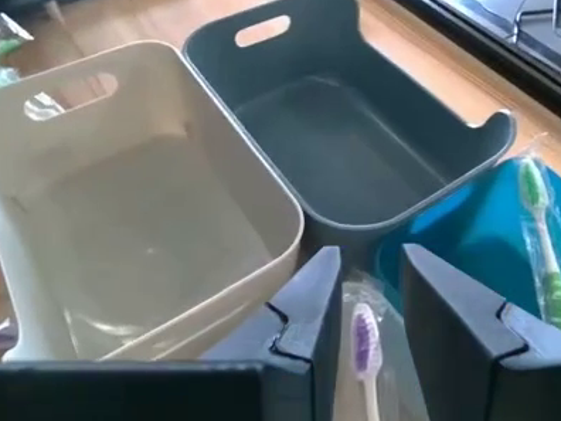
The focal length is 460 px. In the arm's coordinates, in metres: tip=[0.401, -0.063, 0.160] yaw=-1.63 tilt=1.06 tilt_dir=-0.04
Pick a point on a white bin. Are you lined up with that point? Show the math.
White bin: at (146, 216)
Where the gripper would land if lowered vertically: (365, 398)
Gap right in the image ≈ -0.142 m
Gap up in the image ≈ 0.126 m
Image right, in the arm's axes = (cos(yaw), sin(yaw)) = (cos(-1.63), sin(-1.63)) = (-0.059, -0.998)
Image up, in the arm's axes = (-sin(yaw), cos(yaw)) = (0.998, -0.059)
Move = gap right × image right + gap up × image up = -0.142 × (-0.059, -0.998) + 0.126 × (0.998, -0.059) = (0.134, 0.134) m
Goal = tip + move = (0.401, -0.063) + (0.134, 0.134) = (0.535, 0.071) m
Length of the move = √(0.134² + 0.134²) = 0.190 m
Lined up (within 0.02 m)? 0.190 ≥ 0.02, so no
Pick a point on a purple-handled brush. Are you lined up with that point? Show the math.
Purple-handled brush: at (367, 339)
Where the gripper would land if lowered vertically: (365, 398)
Gap right in the image ≈ 0.001 m
Gap up in the image ≈ 0.021 m
Image right, in the arm's axes = (cos(yaw), sin(yaw)) = (cos(-1.63), sin(-1.63)) = (-0.059, -0.998)
Image up, in the arm's axes = (-sin(yaw), cos(yaw)) = (0.998, -0.059)
Move = gap right × image right + gap up × image up = 0.001 × (-0.059, -0.998) + 0.021 × (0.998, -0.059) = (0.021, -0.002) m
Goal = tip + move = (0.401, -0.063) + (0.021, -0.002) = (0.422, -0.065) m
Length of the move = √(0.021² + (-0.002)²) = 0.021 m
Lined up (within 0.02 m)? 0.021 ≥ 0.02, so no
